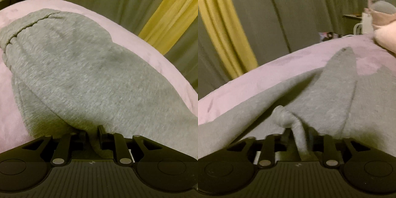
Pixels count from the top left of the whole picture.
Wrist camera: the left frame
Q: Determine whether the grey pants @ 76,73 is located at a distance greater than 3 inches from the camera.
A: yes
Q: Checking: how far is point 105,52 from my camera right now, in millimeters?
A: 202 millimeters
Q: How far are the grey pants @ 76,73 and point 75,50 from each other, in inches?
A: 1.9 inches
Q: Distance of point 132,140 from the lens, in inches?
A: 3.6 inches
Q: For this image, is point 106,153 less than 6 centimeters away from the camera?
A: no
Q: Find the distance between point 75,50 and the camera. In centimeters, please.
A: 18.2 centimeters
